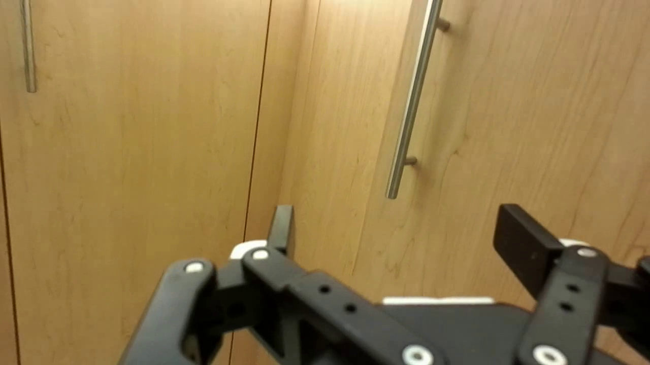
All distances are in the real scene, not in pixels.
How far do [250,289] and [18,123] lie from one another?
0.675 metres

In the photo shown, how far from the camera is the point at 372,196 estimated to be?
23.08 inches

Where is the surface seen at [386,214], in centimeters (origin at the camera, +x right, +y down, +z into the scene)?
(9.0, 4.7, 56.0)

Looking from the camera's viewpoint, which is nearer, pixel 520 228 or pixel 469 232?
pixel 520 228

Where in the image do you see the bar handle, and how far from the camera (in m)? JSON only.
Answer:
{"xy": [413, 99], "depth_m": 0.485}

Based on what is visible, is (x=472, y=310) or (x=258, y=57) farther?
(x=258, y=57)

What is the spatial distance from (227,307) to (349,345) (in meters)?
0.050

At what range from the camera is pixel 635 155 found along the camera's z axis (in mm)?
319

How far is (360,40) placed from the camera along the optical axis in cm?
60.9

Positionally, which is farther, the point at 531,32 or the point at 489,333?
the point at 531,32

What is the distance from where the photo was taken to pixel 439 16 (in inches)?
18.88

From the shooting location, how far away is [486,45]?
16.84 inches

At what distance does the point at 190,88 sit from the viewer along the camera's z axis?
2.279 ft

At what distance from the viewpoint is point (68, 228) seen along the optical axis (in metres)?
0.668

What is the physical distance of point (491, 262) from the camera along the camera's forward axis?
426mm

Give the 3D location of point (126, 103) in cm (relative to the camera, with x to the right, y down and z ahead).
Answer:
(-35.0, -13.9, 65.0)

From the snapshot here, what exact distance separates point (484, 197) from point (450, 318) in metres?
0.372

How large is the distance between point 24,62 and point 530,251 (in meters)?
0.712
